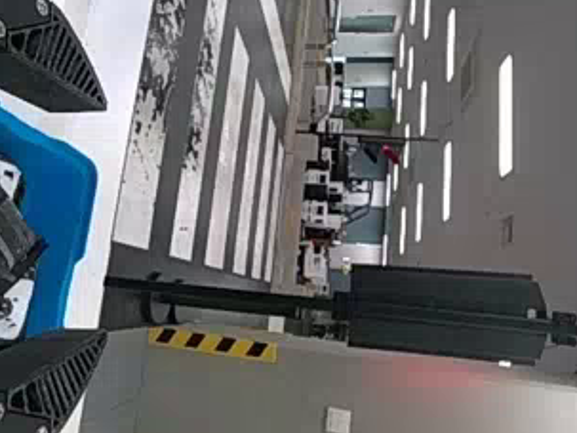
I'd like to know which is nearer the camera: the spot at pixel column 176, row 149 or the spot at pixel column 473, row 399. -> spot at pixel column 473, row 399
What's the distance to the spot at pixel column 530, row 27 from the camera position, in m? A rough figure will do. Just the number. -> 4.2
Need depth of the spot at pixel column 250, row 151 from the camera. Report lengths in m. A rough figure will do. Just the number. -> 4.7
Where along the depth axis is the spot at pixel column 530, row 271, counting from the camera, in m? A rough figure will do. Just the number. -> 3.7
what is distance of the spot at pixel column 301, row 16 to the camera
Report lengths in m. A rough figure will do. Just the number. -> 7.3
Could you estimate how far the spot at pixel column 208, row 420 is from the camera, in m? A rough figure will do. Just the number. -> 2.3
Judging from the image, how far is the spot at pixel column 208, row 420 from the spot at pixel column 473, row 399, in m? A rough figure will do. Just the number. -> 1.4
